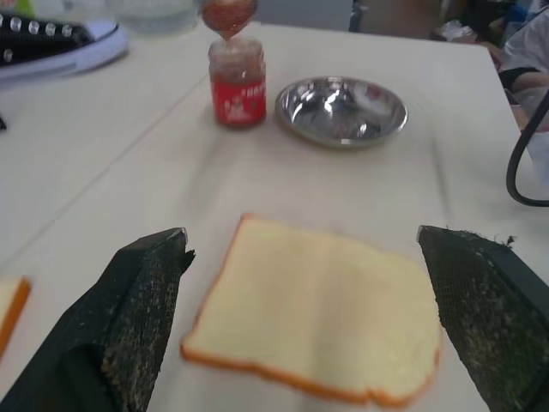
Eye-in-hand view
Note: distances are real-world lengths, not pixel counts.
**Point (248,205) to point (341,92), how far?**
Just about 21 cm.

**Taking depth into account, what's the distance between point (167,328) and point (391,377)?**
14 cm

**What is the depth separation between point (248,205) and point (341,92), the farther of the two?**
Close to 12 cm.

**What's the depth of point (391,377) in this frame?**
Roughly 18 cm from the viewpoint.

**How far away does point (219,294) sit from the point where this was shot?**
21 cm from the camera.

